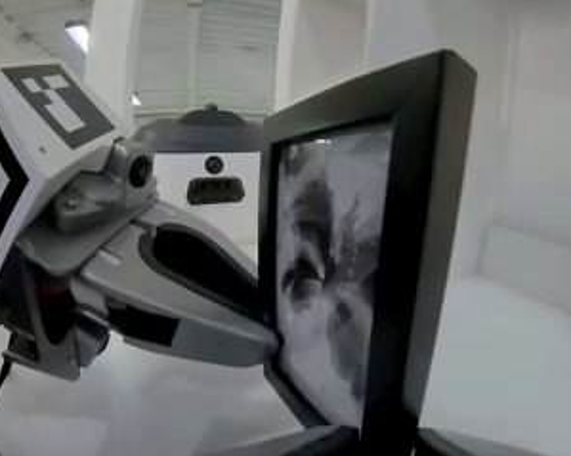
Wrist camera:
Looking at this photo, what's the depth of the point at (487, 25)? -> about 30.3 cm
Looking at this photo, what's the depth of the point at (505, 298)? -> about 28.9 cm
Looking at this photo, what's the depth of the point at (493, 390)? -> about 14.9 cm
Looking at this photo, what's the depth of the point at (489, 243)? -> about 36.2 cm
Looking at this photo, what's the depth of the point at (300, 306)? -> about 12.7 cm
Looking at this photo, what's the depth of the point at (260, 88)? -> about 431.6 cm
